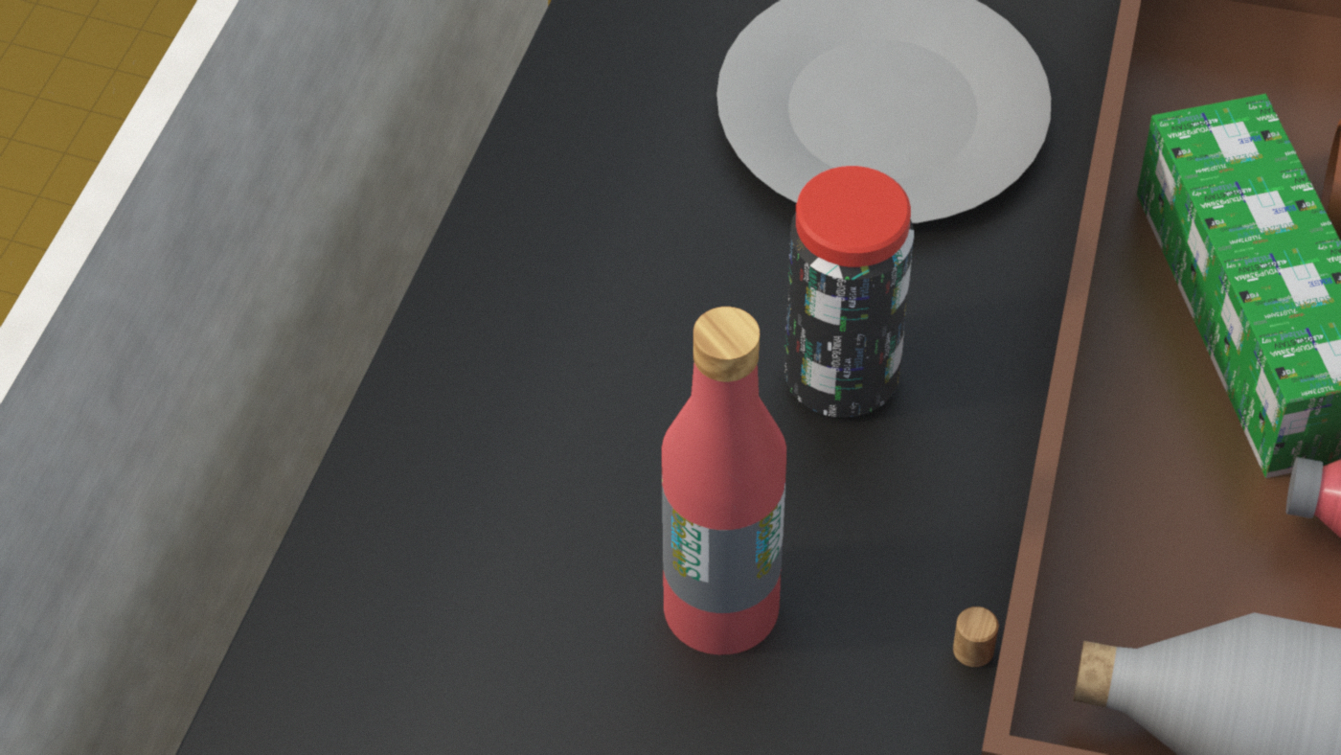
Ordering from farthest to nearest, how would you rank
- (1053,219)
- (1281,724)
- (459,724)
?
(1053,219) > (459,724) > (1281,724)

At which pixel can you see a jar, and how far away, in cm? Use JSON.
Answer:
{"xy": [848, 290], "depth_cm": 143.9}

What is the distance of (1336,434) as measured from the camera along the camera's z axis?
148.7 centimetres

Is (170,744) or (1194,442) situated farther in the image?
(170,744)

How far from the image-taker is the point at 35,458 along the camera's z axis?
135.8 centimetres

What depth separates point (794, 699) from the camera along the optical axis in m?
1.428

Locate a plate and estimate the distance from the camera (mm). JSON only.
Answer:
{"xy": [886, 98], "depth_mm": 1669}

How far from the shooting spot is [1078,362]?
155.2cm

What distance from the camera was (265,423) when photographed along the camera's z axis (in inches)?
65.65

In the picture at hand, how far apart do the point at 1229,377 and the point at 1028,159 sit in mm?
186

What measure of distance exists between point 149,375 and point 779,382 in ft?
1.118

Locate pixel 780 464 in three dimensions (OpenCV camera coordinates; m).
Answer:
(0.052, 0.041, 1.342)

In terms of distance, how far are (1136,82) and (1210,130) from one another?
0.124 m

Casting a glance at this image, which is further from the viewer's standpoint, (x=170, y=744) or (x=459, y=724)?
(x=170, y=744)

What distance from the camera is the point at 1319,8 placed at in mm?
1706

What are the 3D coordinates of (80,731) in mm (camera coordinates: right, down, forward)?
(-315, 189, 1507)

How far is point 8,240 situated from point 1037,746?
1414mm

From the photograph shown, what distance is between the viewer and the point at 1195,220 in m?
1.533

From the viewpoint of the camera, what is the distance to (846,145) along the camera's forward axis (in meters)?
1.647
